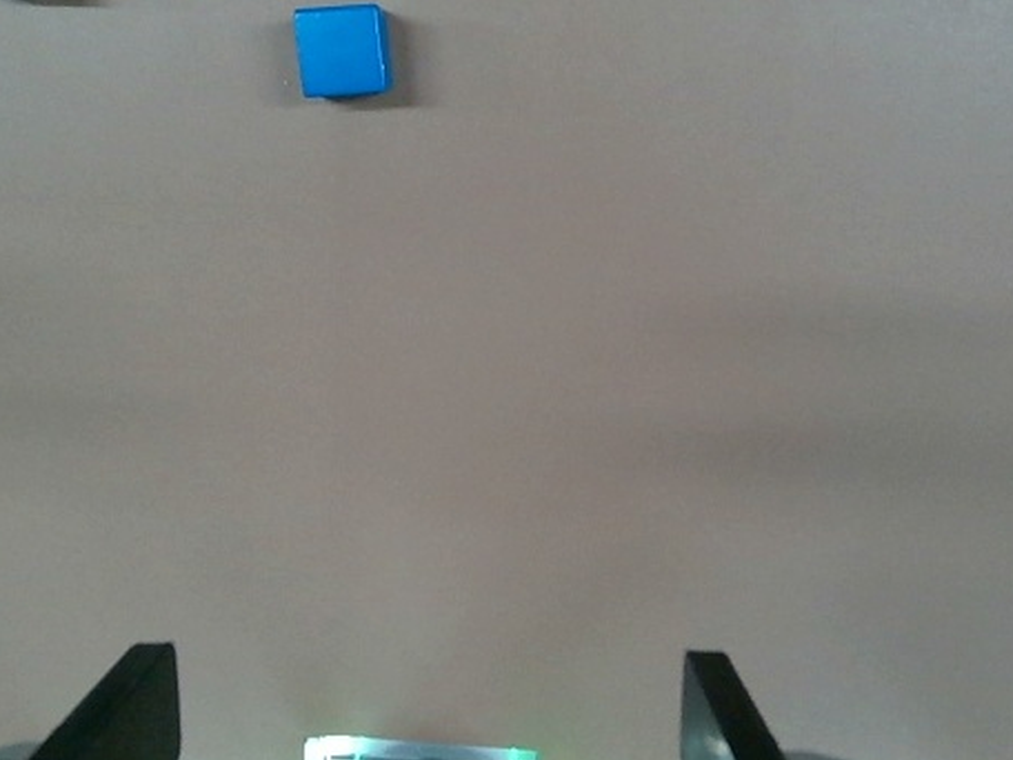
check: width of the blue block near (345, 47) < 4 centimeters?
no
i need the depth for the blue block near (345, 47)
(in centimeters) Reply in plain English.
Approximately 50.5 centimeters.
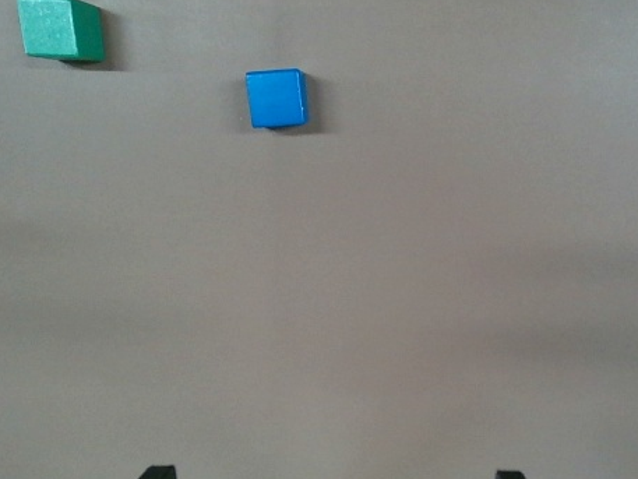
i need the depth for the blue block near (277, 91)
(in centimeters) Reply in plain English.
Approximately 50.1 centimeters.
